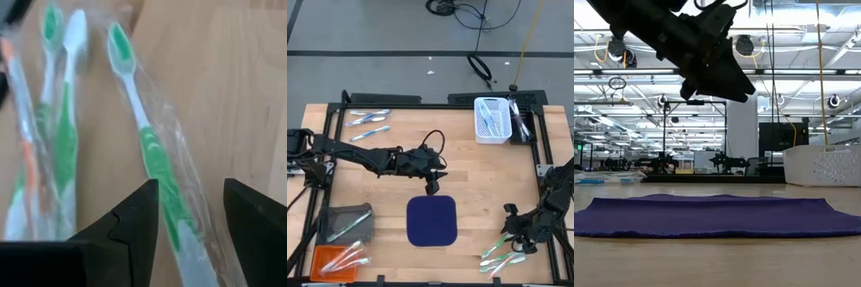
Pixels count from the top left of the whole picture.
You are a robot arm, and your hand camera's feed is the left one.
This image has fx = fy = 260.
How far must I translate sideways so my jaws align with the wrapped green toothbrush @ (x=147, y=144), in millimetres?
19 millimetres left, roughly.
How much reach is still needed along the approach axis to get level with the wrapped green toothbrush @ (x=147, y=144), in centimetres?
2.6 centimetres in the pointing direction.
